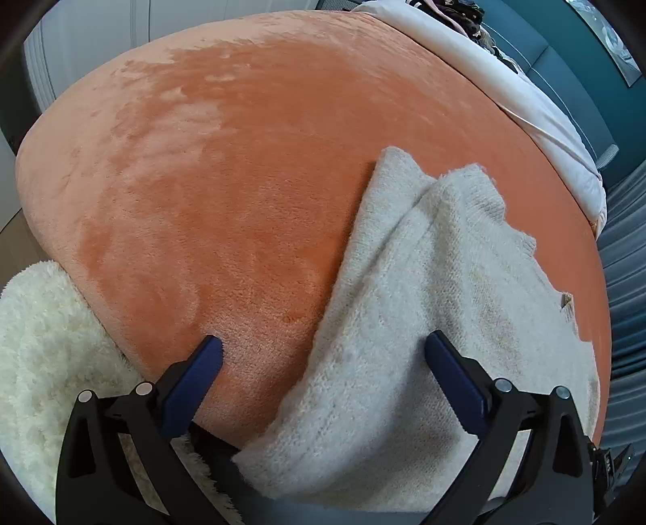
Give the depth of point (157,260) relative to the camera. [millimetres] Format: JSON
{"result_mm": 101}
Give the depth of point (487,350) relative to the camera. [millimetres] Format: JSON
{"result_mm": 122}
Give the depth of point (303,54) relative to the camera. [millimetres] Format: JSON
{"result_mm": 228}
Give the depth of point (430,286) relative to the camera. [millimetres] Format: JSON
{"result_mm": 124}
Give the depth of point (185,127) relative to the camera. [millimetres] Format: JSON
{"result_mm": 132}
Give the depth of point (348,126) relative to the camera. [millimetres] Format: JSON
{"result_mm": 188}
